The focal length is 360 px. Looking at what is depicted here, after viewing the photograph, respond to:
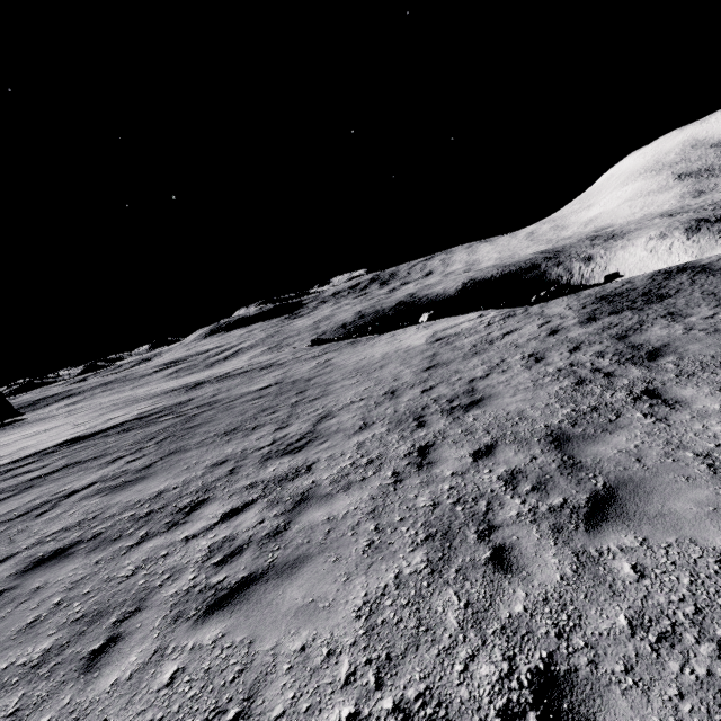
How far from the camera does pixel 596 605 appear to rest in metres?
2.89

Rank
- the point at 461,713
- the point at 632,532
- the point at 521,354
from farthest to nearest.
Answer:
the point at 521,354
the point at 632,532
the point at 461,713

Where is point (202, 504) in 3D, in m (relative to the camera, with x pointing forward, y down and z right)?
(6.41, 2.56, -2.82)

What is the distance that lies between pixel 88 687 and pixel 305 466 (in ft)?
13.3

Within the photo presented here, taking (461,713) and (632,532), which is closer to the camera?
(461,713)

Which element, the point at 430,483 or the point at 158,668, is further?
the point at 430,483

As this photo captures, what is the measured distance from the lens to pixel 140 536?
227 inches

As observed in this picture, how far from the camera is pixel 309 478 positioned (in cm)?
641

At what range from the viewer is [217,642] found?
3.38m

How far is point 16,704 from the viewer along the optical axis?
3266mm

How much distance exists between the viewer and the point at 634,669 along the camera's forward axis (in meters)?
2.40

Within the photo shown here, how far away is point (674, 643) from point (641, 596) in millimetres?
403

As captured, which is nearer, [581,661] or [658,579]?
[581,661]

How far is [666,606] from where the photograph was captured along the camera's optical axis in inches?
109

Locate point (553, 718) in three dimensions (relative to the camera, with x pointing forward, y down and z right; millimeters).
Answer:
(2201, 2184, 1180)

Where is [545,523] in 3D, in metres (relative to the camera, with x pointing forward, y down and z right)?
(3.95, 1.78, 2.03)

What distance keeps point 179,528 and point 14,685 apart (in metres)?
2.33

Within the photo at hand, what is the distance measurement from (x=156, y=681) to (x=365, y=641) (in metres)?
1.87

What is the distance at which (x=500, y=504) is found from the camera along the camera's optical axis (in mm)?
4457

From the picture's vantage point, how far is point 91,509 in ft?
23.5

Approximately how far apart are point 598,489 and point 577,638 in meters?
2.11

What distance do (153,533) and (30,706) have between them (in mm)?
2599

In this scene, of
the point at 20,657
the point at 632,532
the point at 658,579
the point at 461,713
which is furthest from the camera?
the point at 20,657
